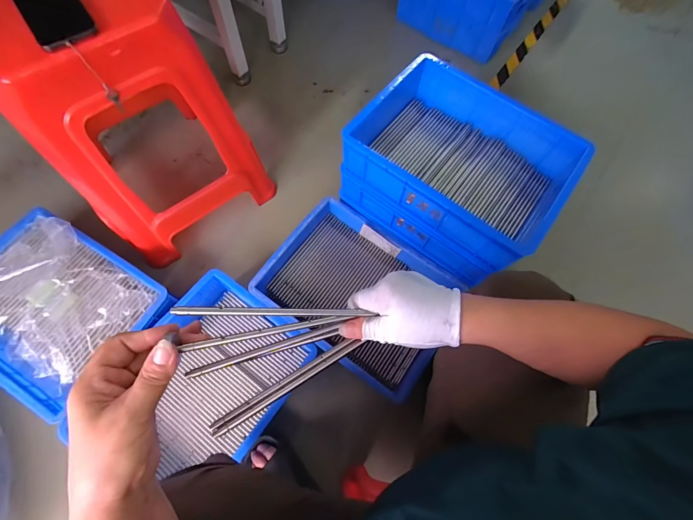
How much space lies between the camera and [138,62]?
1.569ft

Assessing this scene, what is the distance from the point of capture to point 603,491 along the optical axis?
0.193 m

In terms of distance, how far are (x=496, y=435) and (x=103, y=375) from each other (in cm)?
41.2

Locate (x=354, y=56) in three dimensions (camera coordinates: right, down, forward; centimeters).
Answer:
(2.7, -71.0, 110.6)

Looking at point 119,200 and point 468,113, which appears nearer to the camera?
point 119,200

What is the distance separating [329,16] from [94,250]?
105.7 cm

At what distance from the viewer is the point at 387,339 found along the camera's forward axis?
309 mm

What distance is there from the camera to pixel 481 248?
0.594 metres

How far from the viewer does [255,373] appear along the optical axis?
2.296 feet

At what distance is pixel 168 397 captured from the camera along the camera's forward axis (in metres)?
0.627

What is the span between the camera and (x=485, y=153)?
675mm

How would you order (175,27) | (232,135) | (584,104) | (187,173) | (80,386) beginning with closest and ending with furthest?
(80,386) → (175,27) → (232,135) → (187,173) → (584,104)

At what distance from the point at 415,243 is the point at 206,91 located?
51.5 centimetres

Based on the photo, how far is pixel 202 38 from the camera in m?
0.962

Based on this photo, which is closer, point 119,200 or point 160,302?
point 119,200

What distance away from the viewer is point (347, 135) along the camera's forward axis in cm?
59.1

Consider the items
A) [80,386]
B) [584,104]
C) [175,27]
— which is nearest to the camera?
[80,386]

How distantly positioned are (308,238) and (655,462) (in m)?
0.670

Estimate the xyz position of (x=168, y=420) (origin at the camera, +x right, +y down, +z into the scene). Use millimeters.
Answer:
(-351, 317, 624)

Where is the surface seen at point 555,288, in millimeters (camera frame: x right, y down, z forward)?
(263, 36, 398)

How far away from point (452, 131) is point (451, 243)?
0.254 meters

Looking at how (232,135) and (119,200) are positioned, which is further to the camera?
(232,135)

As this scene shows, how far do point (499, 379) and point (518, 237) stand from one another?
0.328 m
